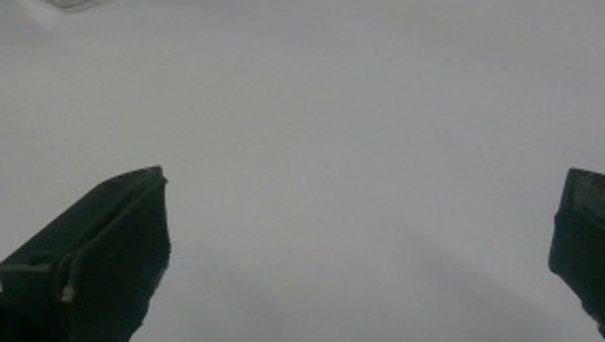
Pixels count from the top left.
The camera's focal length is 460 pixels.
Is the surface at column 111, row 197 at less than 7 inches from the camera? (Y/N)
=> Y
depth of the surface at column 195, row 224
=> 7.4 inches
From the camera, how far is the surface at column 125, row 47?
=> 11.7 inches
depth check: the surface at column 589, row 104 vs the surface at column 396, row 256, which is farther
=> The surface at column 589, row 104
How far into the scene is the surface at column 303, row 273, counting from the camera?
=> 6.7 inches
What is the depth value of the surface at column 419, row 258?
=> 6.8 inches
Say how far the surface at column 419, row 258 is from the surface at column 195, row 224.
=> 3.5 inches
